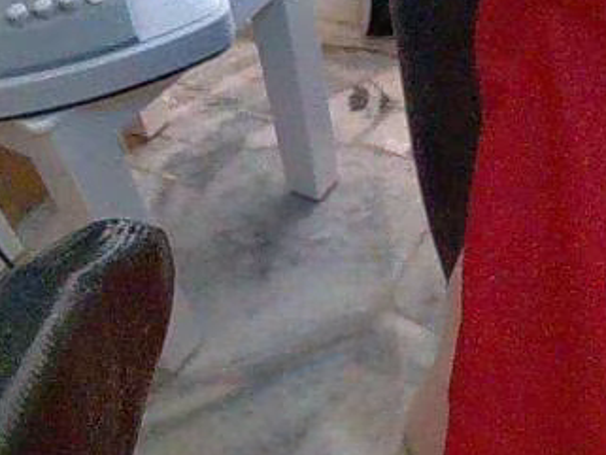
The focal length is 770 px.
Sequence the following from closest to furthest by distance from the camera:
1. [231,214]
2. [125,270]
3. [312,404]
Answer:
[125,270], [312,404], [231,214]

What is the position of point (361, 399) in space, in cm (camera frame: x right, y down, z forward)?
(6.0, 17.3, 77.2)

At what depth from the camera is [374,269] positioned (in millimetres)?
870

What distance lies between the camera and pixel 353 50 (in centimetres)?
113.2

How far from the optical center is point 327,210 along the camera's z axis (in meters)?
0.935

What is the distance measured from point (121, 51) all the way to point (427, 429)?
352 mm

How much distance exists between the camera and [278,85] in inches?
33.25

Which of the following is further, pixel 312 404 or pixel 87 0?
pixel 312 404

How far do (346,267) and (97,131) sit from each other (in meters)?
0.370

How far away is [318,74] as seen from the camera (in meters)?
0.855

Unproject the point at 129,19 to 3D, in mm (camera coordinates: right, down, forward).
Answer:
(-124, -149, 550)

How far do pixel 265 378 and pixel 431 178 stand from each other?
34.8 cm

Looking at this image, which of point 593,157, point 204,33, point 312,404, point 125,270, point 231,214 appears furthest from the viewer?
point 231,214

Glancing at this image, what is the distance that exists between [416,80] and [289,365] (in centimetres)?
40.9

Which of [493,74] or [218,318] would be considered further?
[218,318]

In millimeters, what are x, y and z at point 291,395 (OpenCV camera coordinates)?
(-10, 171, 785)

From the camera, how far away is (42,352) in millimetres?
67

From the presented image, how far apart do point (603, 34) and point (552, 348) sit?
0.141m

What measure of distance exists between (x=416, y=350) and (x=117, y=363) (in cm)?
73.8

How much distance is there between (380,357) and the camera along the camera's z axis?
799 mm

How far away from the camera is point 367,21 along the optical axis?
1.135 meters

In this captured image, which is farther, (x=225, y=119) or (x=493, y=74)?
(x=225, y=119)

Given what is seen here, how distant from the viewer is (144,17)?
55.6cm
